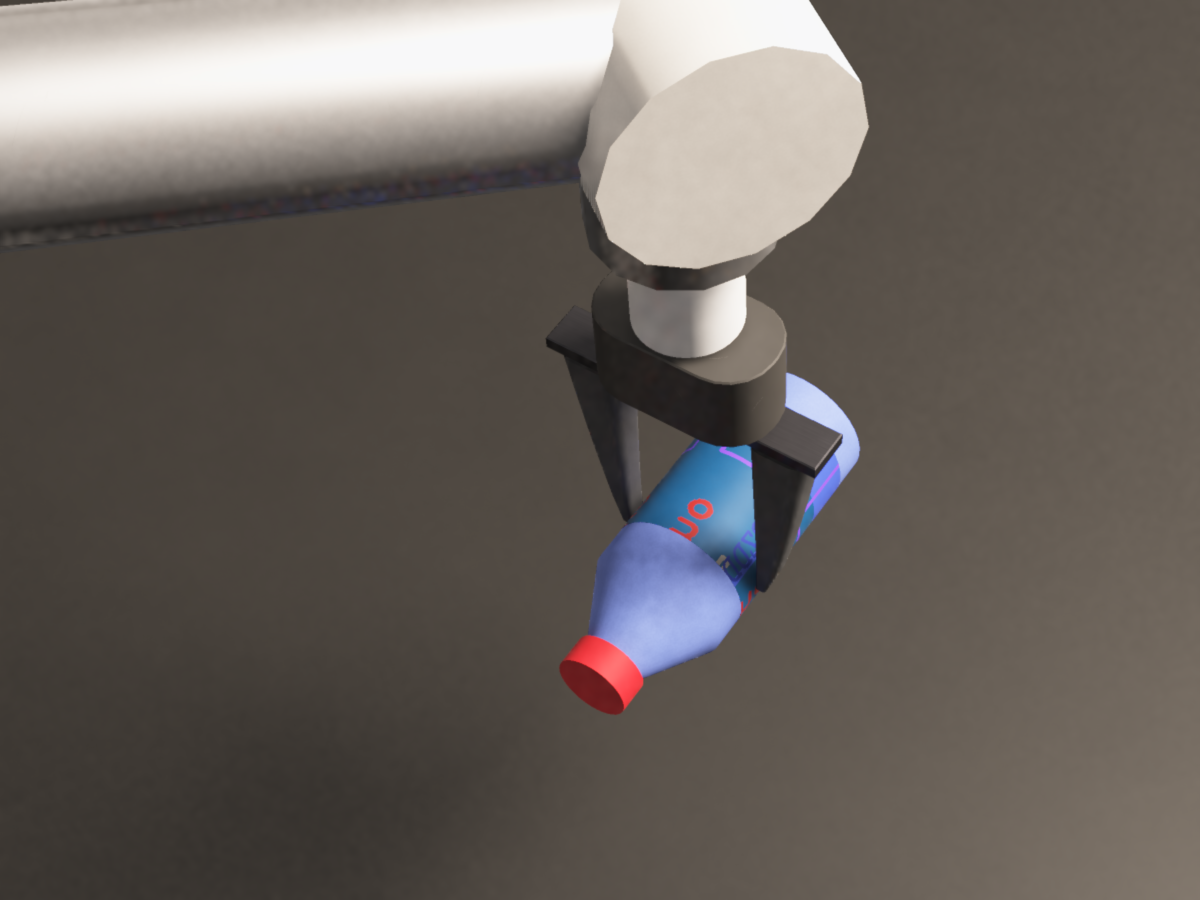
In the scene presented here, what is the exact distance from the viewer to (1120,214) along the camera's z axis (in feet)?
4.531

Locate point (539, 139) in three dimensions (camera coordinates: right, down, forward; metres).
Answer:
(-0.018, -0.090, 0.693)

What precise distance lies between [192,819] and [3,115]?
1.831 feet

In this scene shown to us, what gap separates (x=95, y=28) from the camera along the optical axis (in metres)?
0.648

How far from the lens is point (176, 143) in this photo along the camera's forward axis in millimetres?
648

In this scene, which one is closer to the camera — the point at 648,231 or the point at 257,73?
the point at 257,73

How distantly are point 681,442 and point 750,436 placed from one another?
0.430 metres

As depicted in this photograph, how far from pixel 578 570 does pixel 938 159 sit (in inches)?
14.49

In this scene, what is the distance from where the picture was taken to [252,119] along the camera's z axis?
0.655m

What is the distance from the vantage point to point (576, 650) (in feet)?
2.972

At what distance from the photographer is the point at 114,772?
3.730 feet

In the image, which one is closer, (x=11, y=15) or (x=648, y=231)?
(x=11, y=15)

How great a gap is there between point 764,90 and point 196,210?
0.166 metres

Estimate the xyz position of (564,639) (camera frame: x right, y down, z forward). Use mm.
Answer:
(-18, 94, 1189)

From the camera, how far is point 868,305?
133.3 centimetres

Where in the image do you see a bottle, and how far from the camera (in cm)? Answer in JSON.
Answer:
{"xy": [687, 563], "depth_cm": 90.9}

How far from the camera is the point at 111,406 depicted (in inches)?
50.35

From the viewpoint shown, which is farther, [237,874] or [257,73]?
[237,874]
